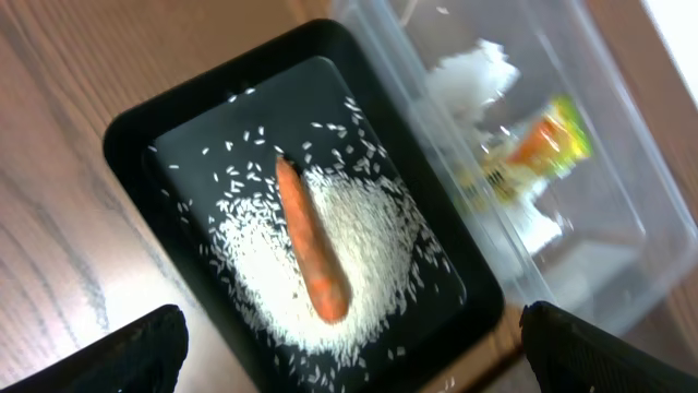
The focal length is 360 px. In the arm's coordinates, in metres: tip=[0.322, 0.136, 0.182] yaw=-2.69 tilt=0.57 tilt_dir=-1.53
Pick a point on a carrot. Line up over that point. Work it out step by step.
Carrot: pixel (319, 263)
Where the gripper would land: (288, 253)
Error right in the image: about 0.020 m
Error up in the image: about -0.005 m
Image right, in the arm's axes = (cos(yaw), sin(yaw)) = (cos(-2.69), sin(-2.69)) = (-0.900, -0.436)
Image up, in the arm's axes = (-sin(yaw), cos(yaw)) = (0.436, -0.900)
Move = error right * image right + error up * image up = 0.020 * (-0.900, -0.436) + (-0.005) * (0.436, -0.900) = (-0.020, -0.004) m
Target = tip + move = (0.322, 0.136) + (-0.020, -0.004) = (0.302, 0.132) m
Distance to move = sqrt((-0.020)^2 + (-0.004)^2) = 0.02040 m
Lined up before the move (within 0.02 m)? 0.02040 >= 0.02, so no
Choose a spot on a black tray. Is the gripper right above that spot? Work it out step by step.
Black tray: pixel (313, 55)
Where the gripper would land: (288, 253)
Error right in the image: about 0.016 m
Error up in the image: about 0.161 m
Image right, in the arm's axes = (cos(yaw), sin(yaw)) = (cos(-2.69), sin(-2.69)) = (-0.900, -0.436)
Image up, in the arm's axes = (-sin(yaw), cos(yaw)) = (0.436, -0.900)
Move = error right * image right + error up * image up = 0.016 * (-0.900, -0.436) + 0.161 * (0.436, -0.900) = (0.056, -0.152) m
Target = tip + move = (0.322, 0.136) + (0.056, -0.152) = (0.378, -0.016) m
Distance to move = sqrt(0.056^2 + (-0.152)^2) = 0.162 m
Lined up (within 0.02 m)? 0.162 >= 0.02, so no
